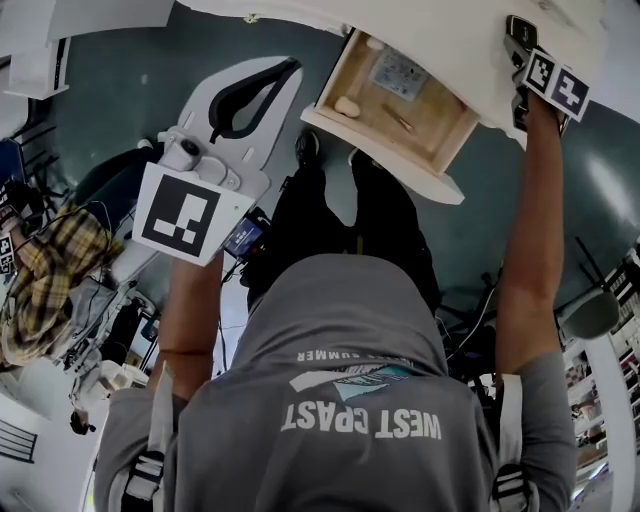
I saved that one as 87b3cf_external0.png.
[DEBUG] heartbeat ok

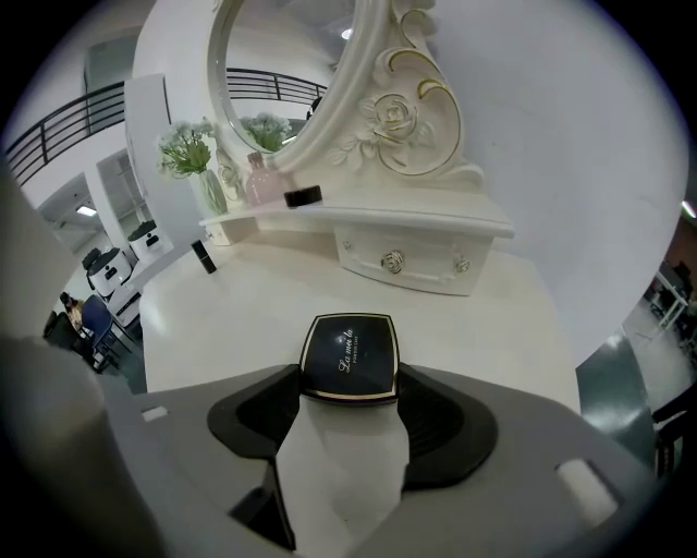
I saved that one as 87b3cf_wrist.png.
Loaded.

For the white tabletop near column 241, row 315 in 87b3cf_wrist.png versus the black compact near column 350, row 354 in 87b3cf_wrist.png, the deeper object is the white tabletop.
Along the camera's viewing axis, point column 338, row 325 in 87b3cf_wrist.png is 112 millimeters out.
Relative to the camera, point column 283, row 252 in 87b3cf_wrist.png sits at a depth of 319 millimeters.
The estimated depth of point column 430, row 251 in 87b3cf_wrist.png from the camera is 149 millimeters.
